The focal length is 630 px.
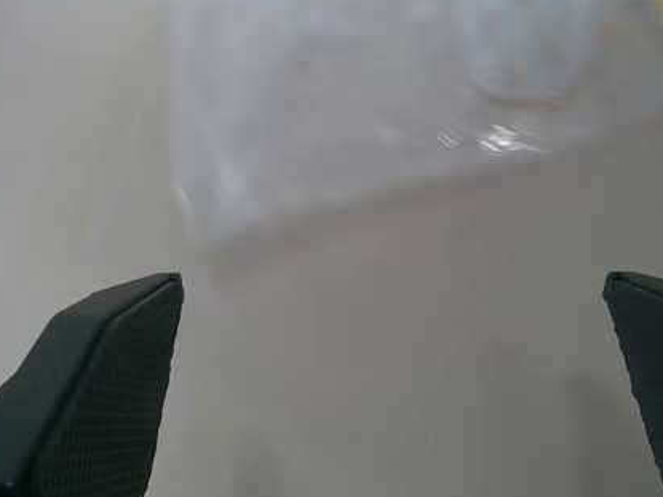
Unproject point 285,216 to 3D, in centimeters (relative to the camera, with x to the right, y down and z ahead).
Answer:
(-1.3, -0.9, 18.3)

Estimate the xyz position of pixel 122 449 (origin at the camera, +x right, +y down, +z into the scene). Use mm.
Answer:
(-25, 24, 75)

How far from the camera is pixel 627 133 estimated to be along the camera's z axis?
0.15 metres

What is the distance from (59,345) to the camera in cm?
7.1

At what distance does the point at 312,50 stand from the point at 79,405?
0.532ft

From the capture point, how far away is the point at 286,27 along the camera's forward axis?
212mm

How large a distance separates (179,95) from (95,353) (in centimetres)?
17.1

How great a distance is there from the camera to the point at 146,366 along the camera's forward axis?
8.5 cm

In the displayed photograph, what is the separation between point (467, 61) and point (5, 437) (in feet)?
0.50

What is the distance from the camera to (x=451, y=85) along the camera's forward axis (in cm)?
17.6

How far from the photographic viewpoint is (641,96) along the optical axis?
151mm

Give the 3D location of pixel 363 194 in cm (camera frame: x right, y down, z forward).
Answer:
(0.9, -1.5, 17.4)

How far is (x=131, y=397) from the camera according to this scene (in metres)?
0.08

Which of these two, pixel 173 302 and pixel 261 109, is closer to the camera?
pixel 173 302

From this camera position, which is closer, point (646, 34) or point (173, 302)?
point (173, 302)

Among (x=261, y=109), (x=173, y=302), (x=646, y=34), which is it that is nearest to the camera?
(x=173, y=302)

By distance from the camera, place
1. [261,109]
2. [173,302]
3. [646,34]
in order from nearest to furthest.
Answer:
[173,302]
[646,34]
[261,109]

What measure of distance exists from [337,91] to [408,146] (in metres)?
0.03

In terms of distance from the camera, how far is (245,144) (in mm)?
201

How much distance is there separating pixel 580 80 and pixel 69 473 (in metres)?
0.15

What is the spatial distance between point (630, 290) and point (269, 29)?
0.16 meters

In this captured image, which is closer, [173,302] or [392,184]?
[173,302]

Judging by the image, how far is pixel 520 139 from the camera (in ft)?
0.53
